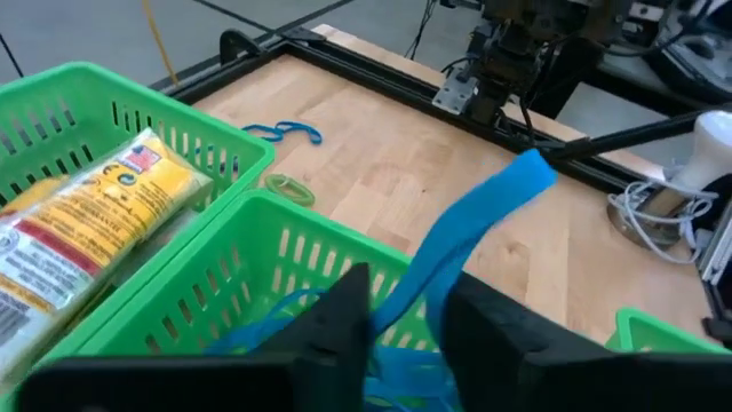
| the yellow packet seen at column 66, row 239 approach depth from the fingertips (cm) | 0.6 |
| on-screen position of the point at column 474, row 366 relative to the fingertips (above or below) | below |
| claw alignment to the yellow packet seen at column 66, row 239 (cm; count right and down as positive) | -10.3, -0.8 |
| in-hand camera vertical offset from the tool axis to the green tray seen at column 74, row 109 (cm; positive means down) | -4.0 |
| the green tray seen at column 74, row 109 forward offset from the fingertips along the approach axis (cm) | 8.8 |
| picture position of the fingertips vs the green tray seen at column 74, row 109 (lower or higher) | lower |
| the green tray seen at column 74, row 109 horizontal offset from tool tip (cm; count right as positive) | -15.5 |
